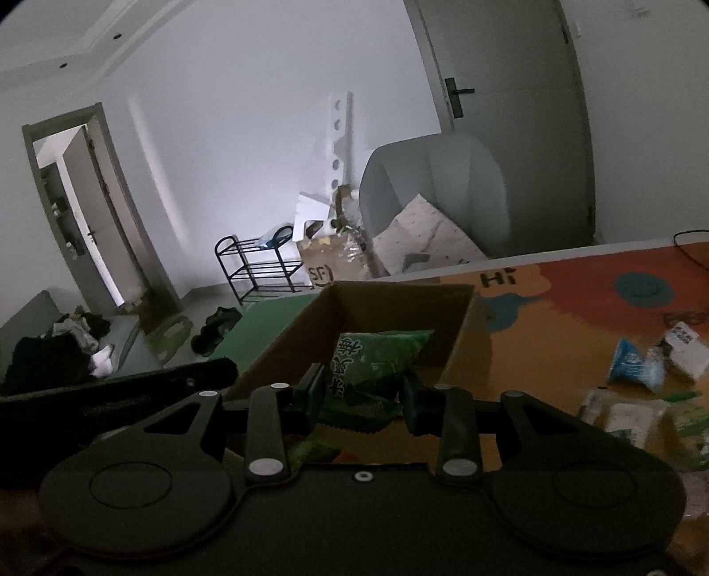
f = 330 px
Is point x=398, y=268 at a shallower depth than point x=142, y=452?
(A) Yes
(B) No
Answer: B
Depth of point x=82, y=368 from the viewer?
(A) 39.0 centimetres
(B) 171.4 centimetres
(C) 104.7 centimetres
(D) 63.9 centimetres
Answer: C
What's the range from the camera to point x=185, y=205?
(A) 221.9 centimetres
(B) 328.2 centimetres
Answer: A
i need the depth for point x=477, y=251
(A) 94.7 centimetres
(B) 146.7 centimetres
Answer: A
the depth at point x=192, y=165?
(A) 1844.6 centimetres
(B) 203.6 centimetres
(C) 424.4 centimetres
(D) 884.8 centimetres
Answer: B
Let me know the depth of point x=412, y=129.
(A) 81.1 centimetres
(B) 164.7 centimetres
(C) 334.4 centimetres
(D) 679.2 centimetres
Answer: B
